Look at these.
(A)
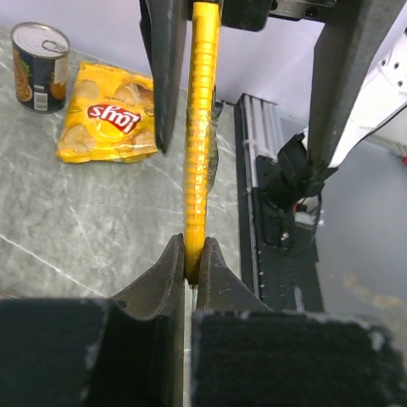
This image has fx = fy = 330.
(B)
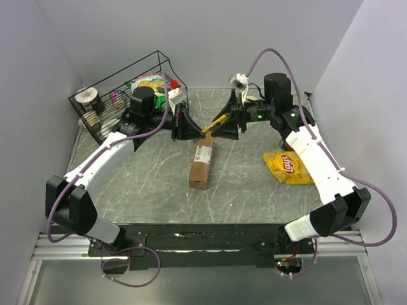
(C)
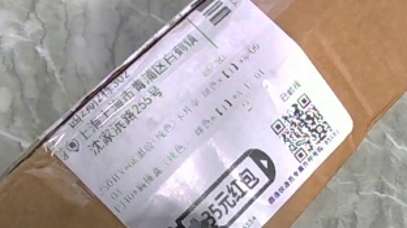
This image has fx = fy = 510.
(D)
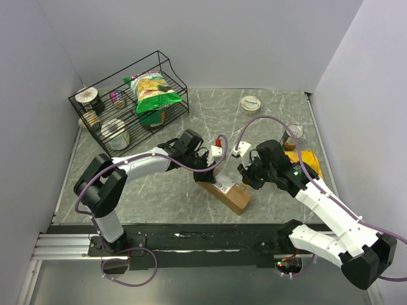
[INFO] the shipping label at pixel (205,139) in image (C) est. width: 7.6 centimetres
